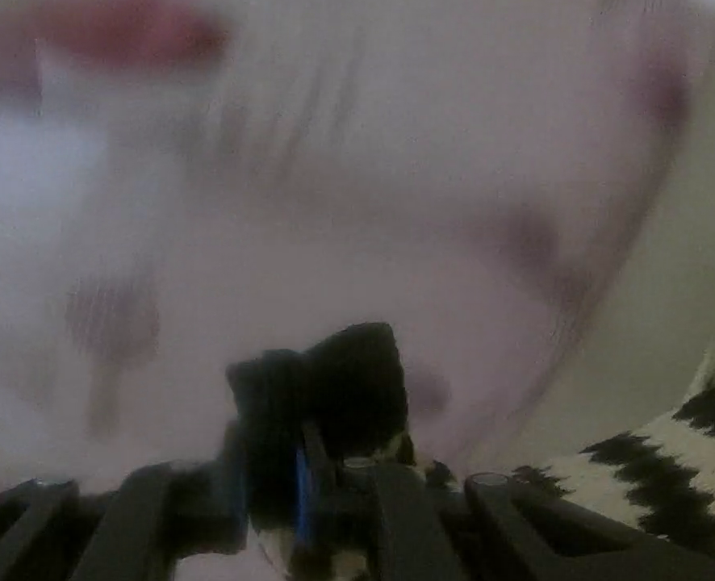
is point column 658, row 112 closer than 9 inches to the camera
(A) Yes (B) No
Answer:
B
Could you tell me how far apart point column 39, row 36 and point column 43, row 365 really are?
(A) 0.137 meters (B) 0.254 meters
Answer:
B
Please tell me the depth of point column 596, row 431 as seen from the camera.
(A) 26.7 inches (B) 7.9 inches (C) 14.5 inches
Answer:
C
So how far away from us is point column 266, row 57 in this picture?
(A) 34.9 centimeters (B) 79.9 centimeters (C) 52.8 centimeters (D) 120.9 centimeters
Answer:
A
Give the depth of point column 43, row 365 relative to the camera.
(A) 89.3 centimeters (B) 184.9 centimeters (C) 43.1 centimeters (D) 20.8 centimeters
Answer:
C
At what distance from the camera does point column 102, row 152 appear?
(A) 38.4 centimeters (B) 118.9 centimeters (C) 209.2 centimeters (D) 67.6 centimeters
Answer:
A
